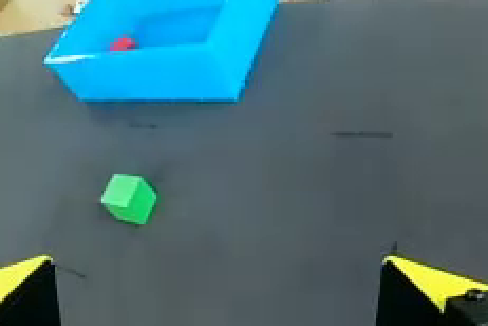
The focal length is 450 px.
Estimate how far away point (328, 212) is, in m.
0.304
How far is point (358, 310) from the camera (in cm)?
24.8
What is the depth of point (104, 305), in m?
0.316
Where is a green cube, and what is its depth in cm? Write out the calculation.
Pixel: (129, 197)
Opposite edges: (103, 189), (155, 207)
Size in the image = sqrt((155 - 103)^2 + (207 - 189)^2) = 55 px
Actual size ≈ 4.6 cm
Distance from the camera = focal length * actual size / size in the image = 450 * 4.6 / 55 = 37.6 cm
